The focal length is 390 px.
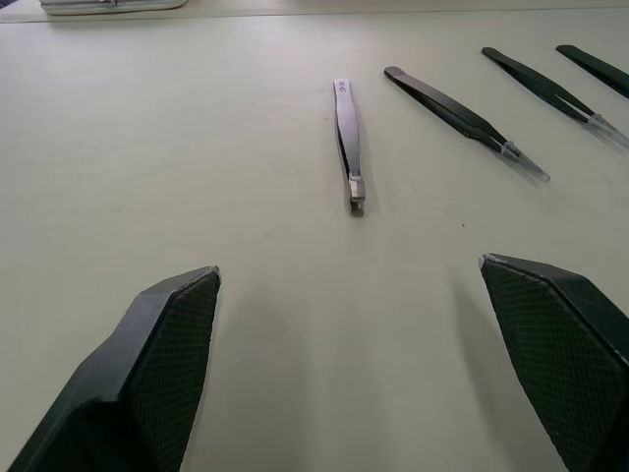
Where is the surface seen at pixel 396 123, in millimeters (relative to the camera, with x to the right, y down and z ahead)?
(39, -53, 184)

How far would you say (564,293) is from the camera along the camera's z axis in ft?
0.225

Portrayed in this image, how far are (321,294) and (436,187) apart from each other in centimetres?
6.8

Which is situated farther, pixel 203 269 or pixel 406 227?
pixel 406 227

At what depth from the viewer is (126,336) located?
64 millimetres

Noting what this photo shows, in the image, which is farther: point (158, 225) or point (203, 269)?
point (158, 225)

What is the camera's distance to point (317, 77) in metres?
0.215

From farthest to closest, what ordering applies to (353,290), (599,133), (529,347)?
(599,133)
(353,290)
(529,347)

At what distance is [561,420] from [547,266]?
0.030 metres

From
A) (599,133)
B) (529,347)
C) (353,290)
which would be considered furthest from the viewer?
(599,133)

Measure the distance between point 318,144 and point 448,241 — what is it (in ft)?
0.239

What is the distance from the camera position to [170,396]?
0.069 m

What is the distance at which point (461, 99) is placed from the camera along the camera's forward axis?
199 mm

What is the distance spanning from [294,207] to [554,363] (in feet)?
0.313

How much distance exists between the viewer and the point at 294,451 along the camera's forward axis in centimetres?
8.8

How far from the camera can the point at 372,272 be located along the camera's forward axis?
4.80 inches

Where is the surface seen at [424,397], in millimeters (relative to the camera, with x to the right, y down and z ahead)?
(27, 41, 96)

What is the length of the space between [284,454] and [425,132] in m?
0.146

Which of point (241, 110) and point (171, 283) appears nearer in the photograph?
point (171, 283)

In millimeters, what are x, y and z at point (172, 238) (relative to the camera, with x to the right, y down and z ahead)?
(-49, 1, 133)

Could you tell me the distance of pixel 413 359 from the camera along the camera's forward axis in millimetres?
103

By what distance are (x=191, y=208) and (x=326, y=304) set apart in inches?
2.54

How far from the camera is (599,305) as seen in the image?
6.6 cm
